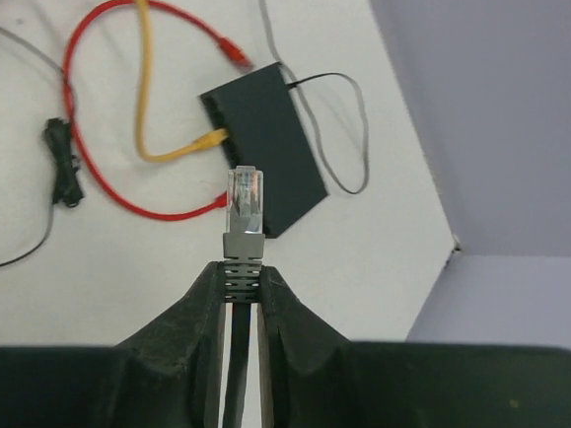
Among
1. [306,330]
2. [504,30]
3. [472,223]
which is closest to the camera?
[306,330]

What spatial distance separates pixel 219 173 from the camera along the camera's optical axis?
0.417 metres

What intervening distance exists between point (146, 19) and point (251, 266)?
0.985 ft

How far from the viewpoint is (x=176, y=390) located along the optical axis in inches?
1.80

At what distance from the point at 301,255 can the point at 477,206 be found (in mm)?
414

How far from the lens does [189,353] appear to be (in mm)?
69

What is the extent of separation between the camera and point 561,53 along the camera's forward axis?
1.884 ft

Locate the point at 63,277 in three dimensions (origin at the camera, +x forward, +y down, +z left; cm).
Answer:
(30.4, 4.7, 16.5)

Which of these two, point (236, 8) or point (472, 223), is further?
point (472, 223)

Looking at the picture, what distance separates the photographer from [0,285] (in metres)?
0.274

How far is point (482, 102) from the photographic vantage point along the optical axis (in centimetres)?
66.2

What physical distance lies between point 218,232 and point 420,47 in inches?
17.99

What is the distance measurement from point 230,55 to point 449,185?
497mm

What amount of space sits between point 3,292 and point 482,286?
2.317 ft

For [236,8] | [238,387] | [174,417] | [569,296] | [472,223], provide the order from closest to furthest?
[174,417] < [238,387] < [236,8] < [569,296] < [472,223]

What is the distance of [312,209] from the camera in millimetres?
518

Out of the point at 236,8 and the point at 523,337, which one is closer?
the point at 236,8

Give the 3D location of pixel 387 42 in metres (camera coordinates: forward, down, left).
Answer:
(0.689, -0.269, -0.158)

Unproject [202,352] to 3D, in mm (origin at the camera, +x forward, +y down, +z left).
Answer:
(73, 24, 14)

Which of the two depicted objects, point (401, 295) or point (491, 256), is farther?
point (491, 256)

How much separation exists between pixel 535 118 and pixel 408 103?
183 mm

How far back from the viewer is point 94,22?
0.331 metres

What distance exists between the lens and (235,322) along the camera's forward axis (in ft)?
0.432
